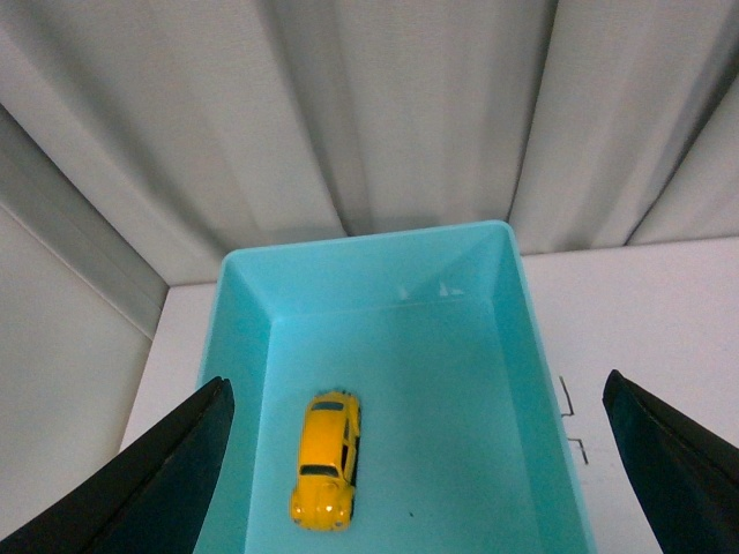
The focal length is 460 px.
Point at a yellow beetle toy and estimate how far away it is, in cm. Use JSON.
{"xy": [326, 461], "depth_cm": 33.4}
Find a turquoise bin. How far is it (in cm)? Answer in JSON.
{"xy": [519, 300], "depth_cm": 34.4}
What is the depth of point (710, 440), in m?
0.077
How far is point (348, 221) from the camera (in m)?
0.425
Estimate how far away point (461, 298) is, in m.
0.437
